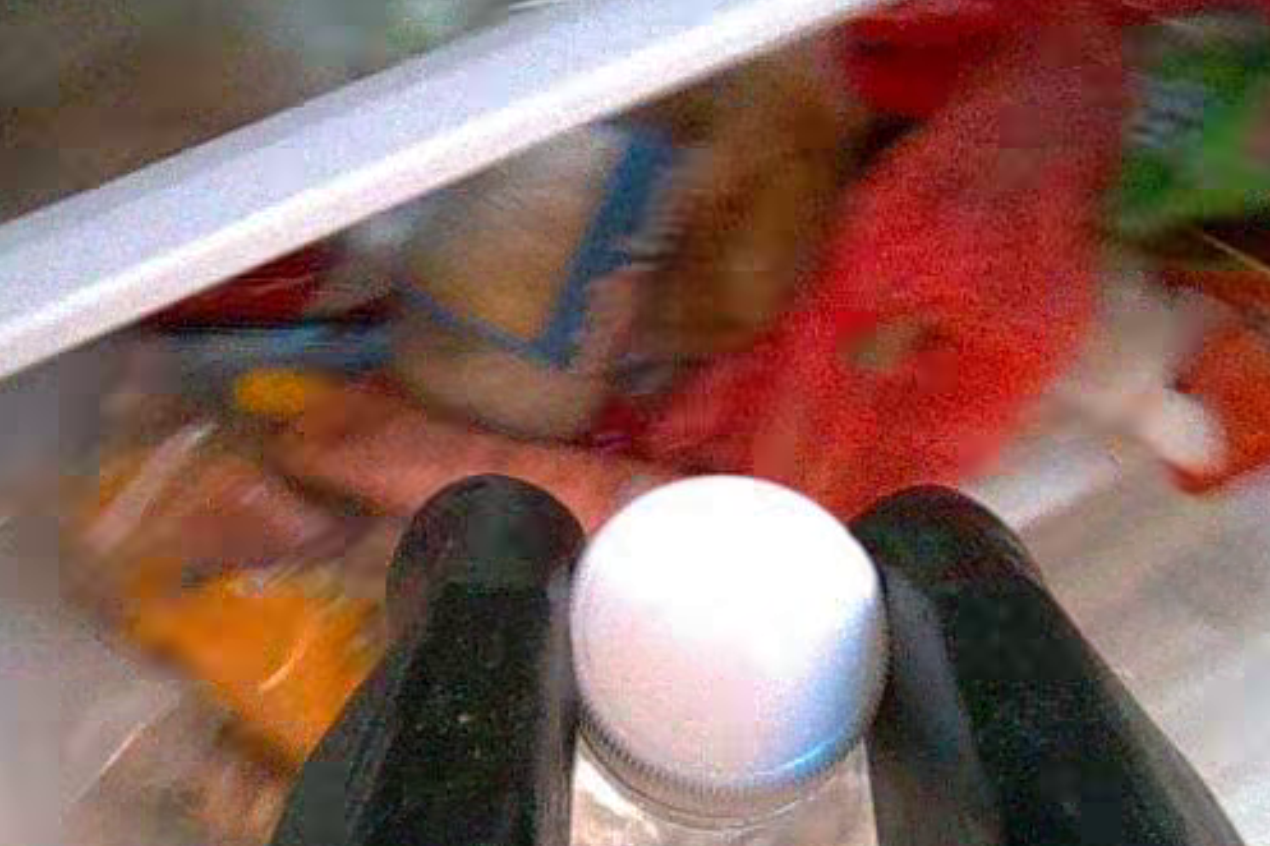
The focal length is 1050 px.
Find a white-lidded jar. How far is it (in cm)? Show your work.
Position in the image: (724, 617)
Edge pixels: (582, 710), (869, 713)
Size in the image = √((869 - 582)² + (713 - 710)²) = 287 px
Actual size ≈ 2.2 cm
Depth = focal length × actual size / size in the image = 1050 × 2.2 / 287 = 8.0 cm
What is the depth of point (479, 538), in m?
0.087
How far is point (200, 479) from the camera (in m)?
0.333
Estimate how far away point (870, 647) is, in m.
0.084
